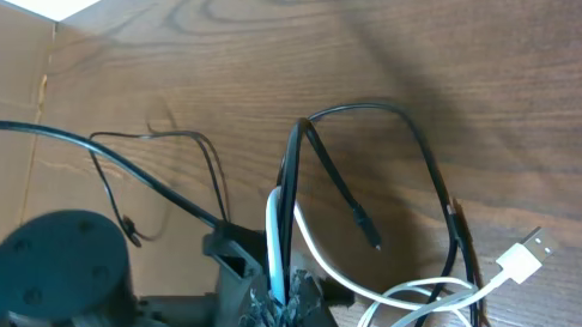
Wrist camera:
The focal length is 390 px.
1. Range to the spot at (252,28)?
Somewhere near 46.9 centimeters.
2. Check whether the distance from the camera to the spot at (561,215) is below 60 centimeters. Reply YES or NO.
YES.
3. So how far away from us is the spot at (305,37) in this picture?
Maybe 41.5 centimeters.
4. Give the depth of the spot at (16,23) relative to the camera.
Maybe 87.2 centimeters.
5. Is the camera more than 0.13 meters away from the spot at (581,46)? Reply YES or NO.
YES.
